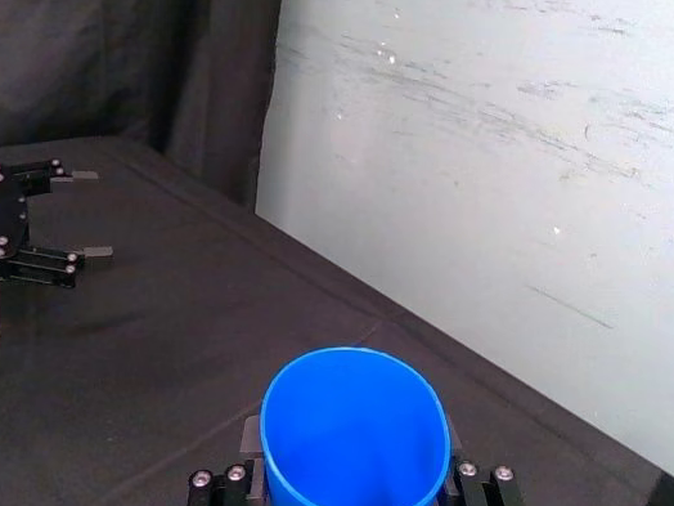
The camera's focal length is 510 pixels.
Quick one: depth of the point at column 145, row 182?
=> 683 millimeters.
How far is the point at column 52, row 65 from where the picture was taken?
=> 691 millimeters.
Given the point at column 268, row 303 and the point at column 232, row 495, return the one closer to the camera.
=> The point at column 232, row 495.
